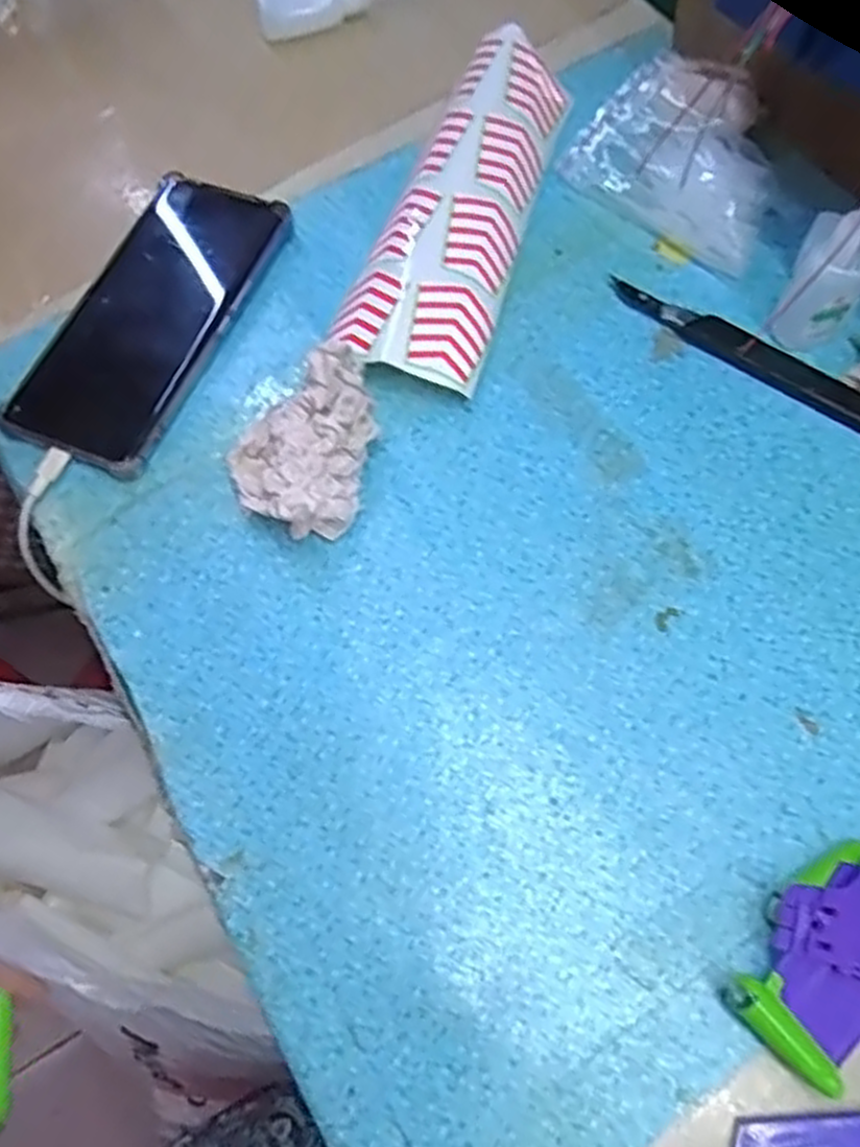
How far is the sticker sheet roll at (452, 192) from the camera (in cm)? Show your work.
Endpoints: (517, 26), (390, 367)
True size ~ 18.5 cm
Size in the image = sqrt((517 - 390)**2 + (367 - 26)**2) = 364 px
Focal length ~ 830 px
Depth = focal length * true size / size in the image = 830 * 18.5 / 364 = 42.2 cm
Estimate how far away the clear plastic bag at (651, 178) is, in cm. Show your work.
Endpoints: (577, 135), (755, 243)
True size ~ 10.7 cm
Size in the image = sqrt((755 - 577)**2 + (243 - 135)**2) = 208 px
Depth = focal length * true size / size in the image = 830 * 10.7 / 208 = 42.7 cm
